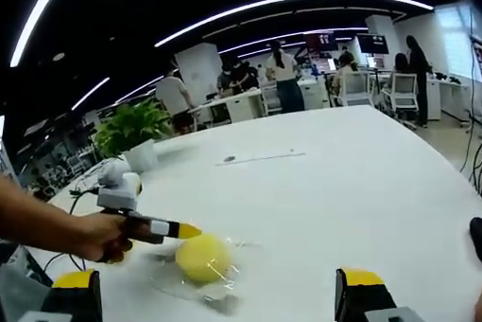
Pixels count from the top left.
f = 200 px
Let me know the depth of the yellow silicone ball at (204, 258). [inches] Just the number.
10.6
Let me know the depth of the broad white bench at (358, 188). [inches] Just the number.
12.9
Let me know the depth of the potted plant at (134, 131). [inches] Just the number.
31.1
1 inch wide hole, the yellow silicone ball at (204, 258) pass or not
no
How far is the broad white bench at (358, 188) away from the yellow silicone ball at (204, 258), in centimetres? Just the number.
32.2
